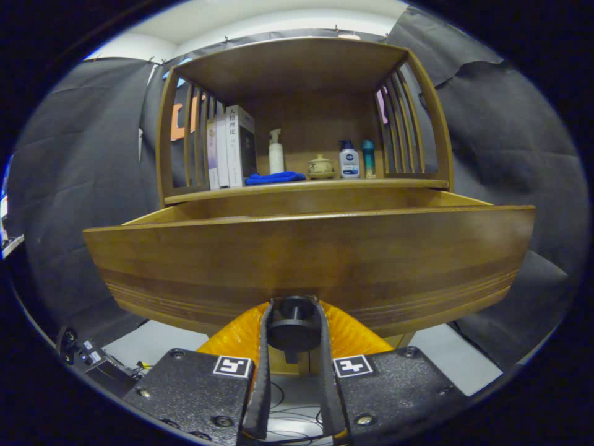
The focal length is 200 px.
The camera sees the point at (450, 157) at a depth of 25 centimetres.
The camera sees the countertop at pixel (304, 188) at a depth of 30 centimetres.
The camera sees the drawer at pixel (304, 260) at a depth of 14 centimetres.
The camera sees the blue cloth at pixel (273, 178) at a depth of 51 centimetres.
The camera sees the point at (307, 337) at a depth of 10 centimetres.
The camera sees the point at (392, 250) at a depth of 13 centimetres.
